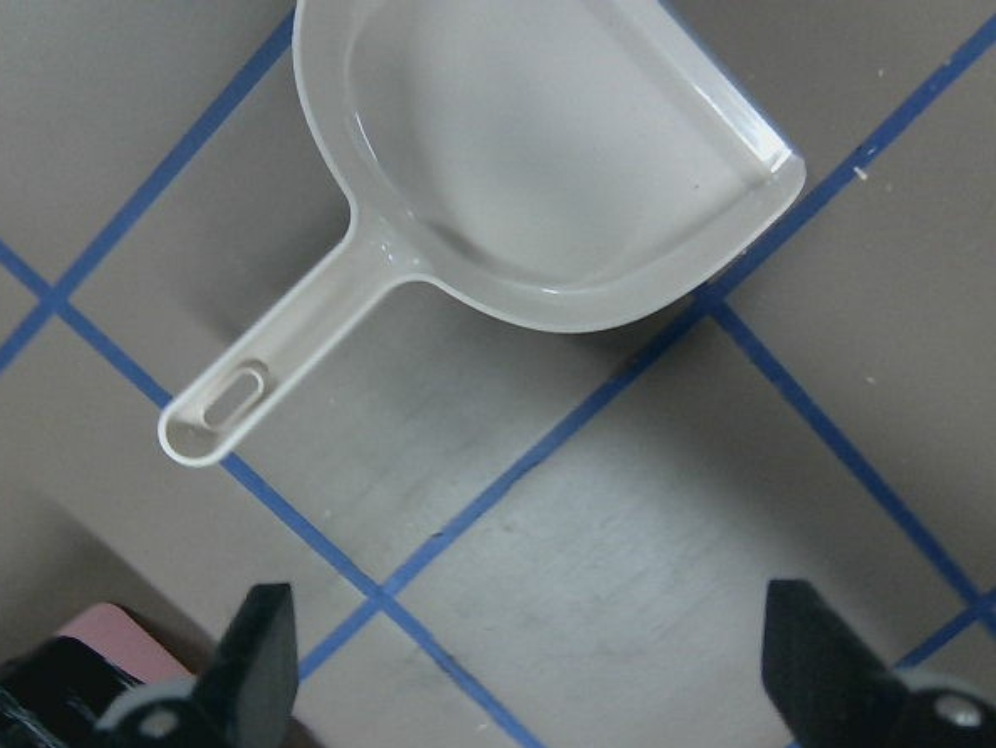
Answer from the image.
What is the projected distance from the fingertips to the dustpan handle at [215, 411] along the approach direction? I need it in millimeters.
Along the gripper's pointing direction, the dustpan handle at [215, 411] lies ahead of the fingertips by 188 millimeters.
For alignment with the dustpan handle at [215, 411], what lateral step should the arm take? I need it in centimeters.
The sideways correction needed to align the end effector with the dustpan handle at [215, 411] is 13.0 centimeters left.
